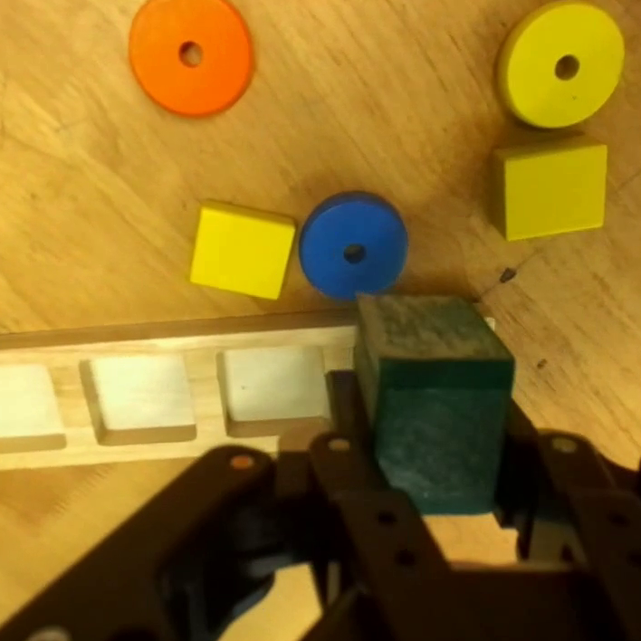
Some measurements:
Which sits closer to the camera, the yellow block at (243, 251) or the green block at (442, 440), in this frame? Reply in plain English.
In this photo, of the yellow block at (243, 251) and the green block at (442, 440), the one closer to the camera is the green block.
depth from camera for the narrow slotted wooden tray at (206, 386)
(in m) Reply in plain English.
The distance between the lens and the narrow slotted wooden tray at (206, 386) is 0.251 metres.
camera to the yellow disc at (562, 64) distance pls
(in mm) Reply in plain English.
Along the camera's viewing axis, the yellow disc at (562, 64) is 208 millimetres out.
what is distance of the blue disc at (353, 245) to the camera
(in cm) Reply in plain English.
Seen from the camera, the blue disc at (353, 245) lies at a depth of 23.4 centimetres.
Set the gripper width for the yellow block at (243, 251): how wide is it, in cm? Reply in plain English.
Measured across, the yellow block at (243, 251) comes to 3.2 centimetres.
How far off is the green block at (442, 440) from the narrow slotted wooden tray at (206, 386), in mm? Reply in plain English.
In the real scene, the narrow slotted wooden tray at (206, 386) and the green block at (442, 440) are separated by 128 millimetres, point to point.
